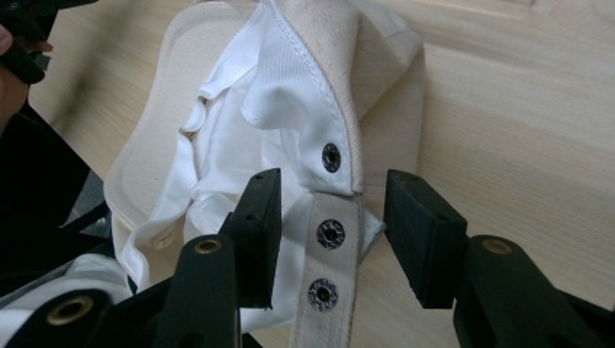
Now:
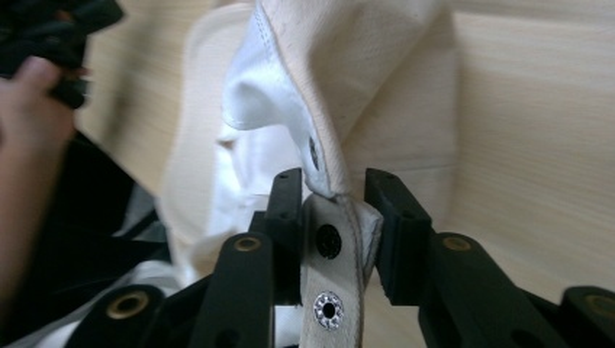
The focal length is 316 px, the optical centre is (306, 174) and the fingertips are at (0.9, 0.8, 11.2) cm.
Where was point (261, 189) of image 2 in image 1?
[216, 184]
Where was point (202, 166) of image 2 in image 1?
[160, 154]
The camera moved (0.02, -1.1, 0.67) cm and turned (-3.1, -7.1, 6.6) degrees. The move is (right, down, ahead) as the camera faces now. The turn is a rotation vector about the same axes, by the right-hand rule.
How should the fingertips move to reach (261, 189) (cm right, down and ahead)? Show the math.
Same point in image 1: (216, 184)
Lens distortion: small
Without the rotation = (216, 184) rotated by (3.1, 7.1, -6.6) degrees = (258, 175)
Disparity in y = 175 - 189 = -14 px
Pixels from centre = 175 - 174 = 1 px
Depth = (focal length * move down - pixels from centre * move ahead) / disparity = (316 * (-1.1) - 1 * 0.67) / (-14) = (-347.6 - 0.67) / (-14) = -348.27 / (-14) = 24.9 cm
Right of the camera = (x - centre x) * depth / focal length = (261 - 306) * 24.9 / 316 = -3.5 cm
Down from the camera = (y - centre y) * depth / focal length = (189 - 174) * 24.9 / 316 = 1.2 cm
Offset = (right, down, depth) - fingertips = (-3.5, 1.2, 24.9) - (0.9, 0.8, 11.2) = (-4.4, 0.4, 13.7) cm
Between the fingers? no
